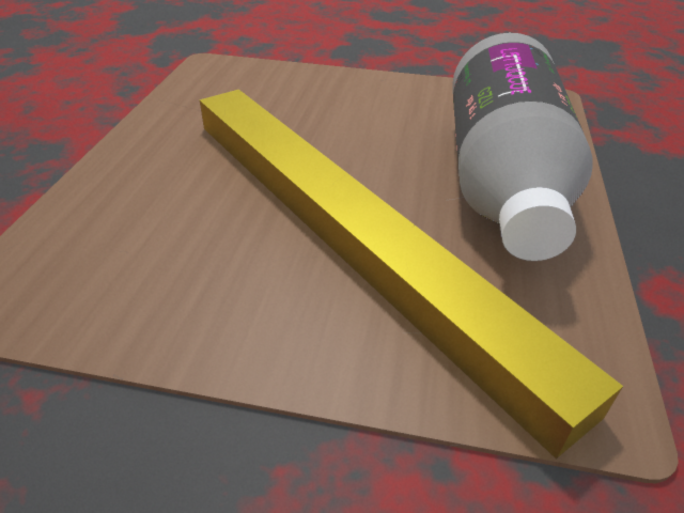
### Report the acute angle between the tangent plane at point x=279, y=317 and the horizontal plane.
0°

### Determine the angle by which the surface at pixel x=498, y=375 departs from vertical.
0°

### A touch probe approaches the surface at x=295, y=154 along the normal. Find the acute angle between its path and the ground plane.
90°

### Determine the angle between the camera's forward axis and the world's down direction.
48°

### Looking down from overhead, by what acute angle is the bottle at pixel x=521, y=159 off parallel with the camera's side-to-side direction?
83°

